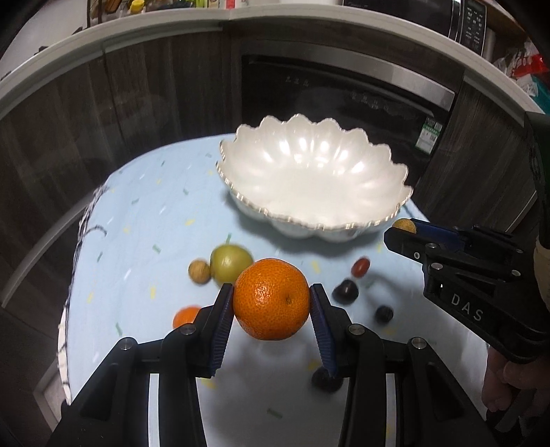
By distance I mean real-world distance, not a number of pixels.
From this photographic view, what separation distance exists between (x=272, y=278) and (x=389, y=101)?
0.49 m

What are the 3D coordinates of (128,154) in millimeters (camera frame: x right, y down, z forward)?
(-374, -183, 440)

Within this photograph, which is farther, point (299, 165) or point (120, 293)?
point (299, 165)

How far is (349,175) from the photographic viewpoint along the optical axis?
35.6 centimetres

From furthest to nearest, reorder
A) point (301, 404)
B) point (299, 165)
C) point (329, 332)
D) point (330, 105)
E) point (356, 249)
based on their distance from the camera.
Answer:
point (330, 105) > point (299, 165) > point (356, 249) > point (301, 404) > point (329, 332)

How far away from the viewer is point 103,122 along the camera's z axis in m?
0.33

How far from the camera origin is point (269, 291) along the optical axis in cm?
9.8

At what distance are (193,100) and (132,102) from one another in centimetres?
19.5

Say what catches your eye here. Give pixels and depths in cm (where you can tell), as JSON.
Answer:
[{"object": "small red fruit", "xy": [360, 267], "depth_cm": 23.2}, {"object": "white scalloped bowl", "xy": [239, 164], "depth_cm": 32.1}, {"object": "black oven", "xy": [344, 90], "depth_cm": 43.4}, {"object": "dark round fruit", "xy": [325, 380]}, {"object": "yellow-green apple", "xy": [229, 264], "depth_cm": 19.7}, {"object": "small brown fruit", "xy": [200, 272], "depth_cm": 21.3}]

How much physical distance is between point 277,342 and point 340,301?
0.08 metres

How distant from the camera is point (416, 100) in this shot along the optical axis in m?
0.34

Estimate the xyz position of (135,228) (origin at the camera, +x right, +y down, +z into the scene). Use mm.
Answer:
(-202, 4, 264)

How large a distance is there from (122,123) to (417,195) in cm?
76.2

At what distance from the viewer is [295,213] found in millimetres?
292

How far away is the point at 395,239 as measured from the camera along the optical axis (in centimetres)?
14.3

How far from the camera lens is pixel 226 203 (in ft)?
1.01

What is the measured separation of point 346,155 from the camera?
1.209ft

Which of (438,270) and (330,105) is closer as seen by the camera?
(438,270)
